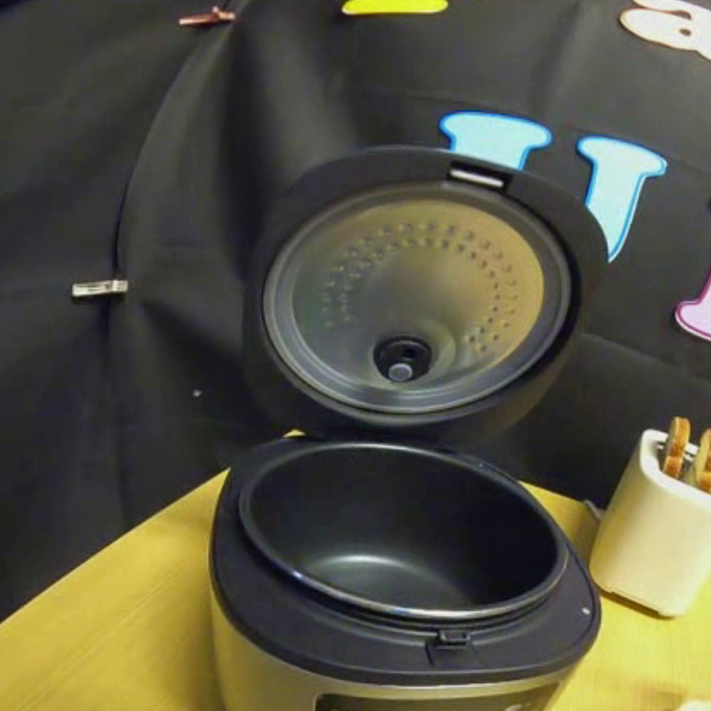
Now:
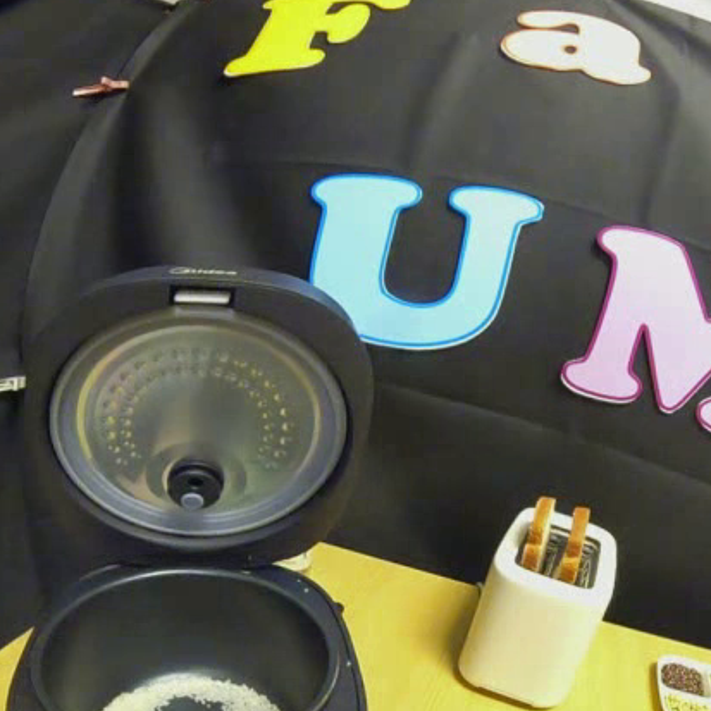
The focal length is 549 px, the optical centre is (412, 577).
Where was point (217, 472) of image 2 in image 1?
[430, 346]
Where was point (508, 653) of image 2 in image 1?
[644, 560]
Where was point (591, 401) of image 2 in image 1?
[701, 341]
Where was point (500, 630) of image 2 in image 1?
[638, 537]
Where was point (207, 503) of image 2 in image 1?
[413, 376]
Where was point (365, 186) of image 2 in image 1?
[495, 125]
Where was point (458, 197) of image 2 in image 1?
[587, 144]
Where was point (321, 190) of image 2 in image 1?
[450, 123]
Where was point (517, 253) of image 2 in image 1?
[641, 201]
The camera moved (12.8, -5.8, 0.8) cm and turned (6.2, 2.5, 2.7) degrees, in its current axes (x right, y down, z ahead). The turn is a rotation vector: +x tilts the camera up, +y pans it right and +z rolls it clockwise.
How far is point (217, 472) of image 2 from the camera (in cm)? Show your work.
Match in image 1: (430, 346)
Lens distortion: too large to triangulate
Depth ≈ 37.4 cm
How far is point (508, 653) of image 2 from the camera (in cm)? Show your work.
Match in image 1: (644, 560)
Lens distortion: too large to triangulate
Depth ≈ 53.9 cm
